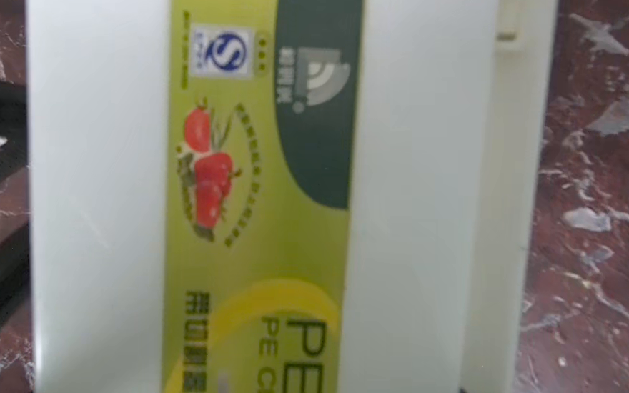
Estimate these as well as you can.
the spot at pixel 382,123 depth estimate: 2.8 in
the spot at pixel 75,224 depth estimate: 2.6 in
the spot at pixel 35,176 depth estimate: 2.5 in
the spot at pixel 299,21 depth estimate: 2.6 in
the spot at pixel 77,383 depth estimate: 2.8 in
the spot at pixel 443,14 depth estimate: 2.8 in
